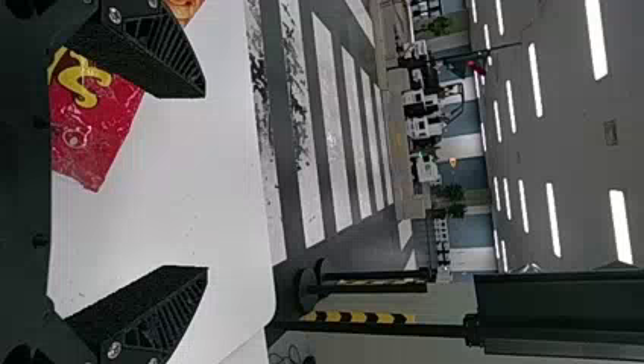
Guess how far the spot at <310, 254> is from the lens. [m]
2.67m
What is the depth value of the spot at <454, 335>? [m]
1.35m
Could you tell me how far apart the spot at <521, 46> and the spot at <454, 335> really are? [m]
6.67m
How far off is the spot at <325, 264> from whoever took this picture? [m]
2.90m
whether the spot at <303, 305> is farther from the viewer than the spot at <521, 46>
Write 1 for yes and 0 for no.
0
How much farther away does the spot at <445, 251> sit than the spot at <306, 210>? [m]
11.75m
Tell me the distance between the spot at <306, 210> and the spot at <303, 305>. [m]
0.73m
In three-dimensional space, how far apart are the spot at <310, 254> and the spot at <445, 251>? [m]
13.16m
